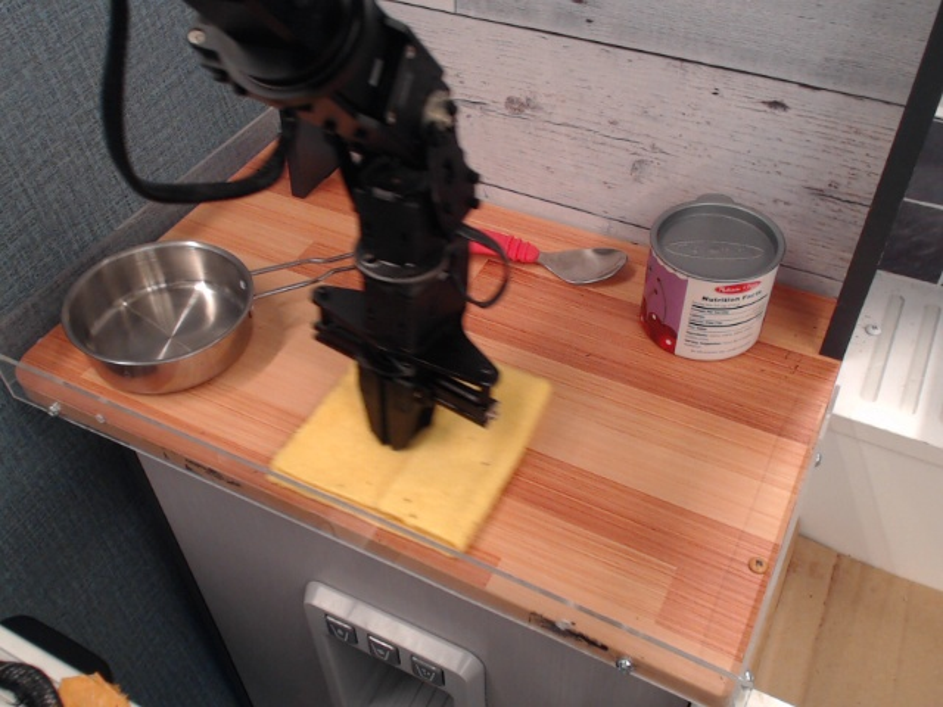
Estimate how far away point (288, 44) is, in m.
0.238
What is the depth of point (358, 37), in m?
0.245
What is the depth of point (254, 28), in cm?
23.4
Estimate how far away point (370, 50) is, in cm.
25.0
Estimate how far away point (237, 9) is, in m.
0.222
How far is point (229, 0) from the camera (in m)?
0.223
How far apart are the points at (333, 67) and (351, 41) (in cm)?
0.8
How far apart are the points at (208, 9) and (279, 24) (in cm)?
2.1
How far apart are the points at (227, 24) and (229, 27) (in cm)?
0.2
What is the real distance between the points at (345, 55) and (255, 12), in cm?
3.1
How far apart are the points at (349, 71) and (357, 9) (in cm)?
1.6
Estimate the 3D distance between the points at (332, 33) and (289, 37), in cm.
1.4
